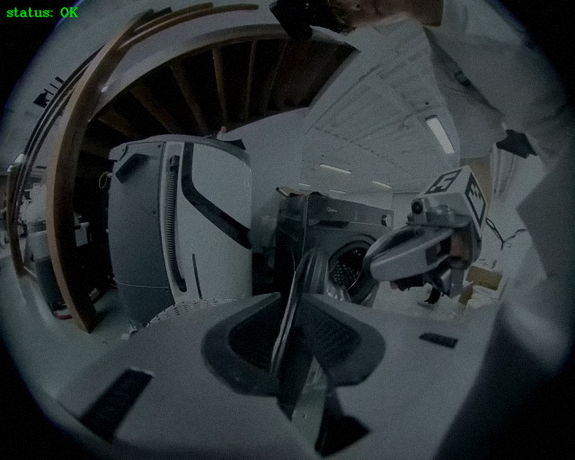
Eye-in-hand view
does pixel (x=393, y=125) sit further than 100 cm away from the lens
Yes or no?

Yes

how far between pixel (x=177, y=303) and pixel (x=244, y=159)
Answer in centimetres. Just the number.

66

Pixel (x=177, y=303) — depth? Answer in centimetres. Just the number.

41

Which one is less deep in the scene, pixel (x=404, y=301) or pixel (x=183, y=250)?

pixel (x=183, y=250)

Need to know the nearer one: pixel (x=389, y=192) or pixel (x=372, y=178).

pixel (x=372, y=178)

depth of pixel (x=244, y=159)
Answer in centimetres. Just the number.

54

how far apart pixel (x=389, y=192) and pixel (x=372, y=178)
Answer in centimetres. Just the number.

168

